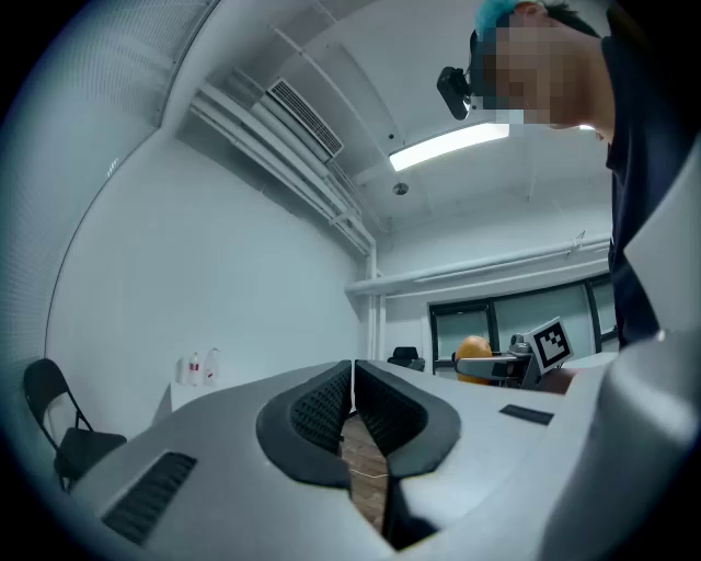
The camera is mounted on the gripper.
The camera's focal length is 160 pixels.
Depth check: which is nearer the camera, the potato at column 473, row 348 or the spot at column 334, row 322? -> The potato at column 473, row 348.
